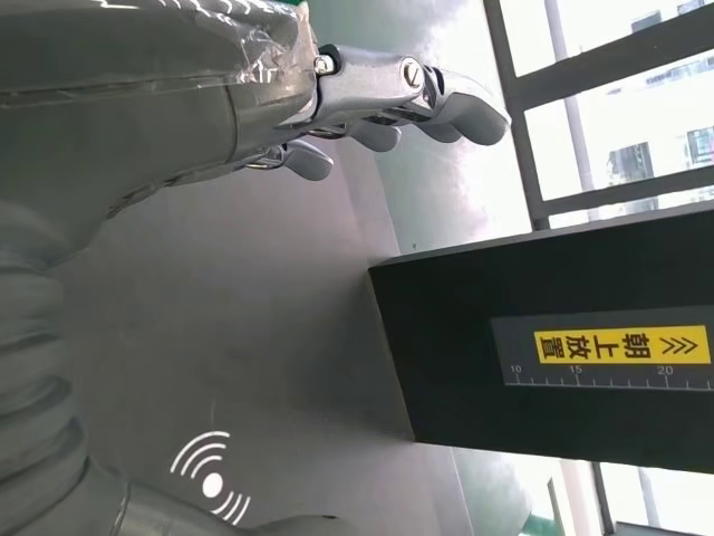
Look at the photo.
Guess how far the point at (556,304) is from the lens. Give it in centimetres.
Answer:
27.8 centimetres
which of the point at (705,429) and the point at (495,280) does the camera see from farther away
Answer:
the point at (495,280)
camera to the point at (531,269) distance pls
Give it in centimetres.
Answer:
28.3 centimetres
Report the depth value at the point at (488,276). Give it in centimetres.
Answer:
30.4 centimetres
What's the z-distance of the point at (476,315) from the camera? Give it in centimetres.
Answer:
31.6 centimetres
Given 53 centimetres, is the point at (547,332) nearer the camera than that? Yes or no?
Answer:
yes
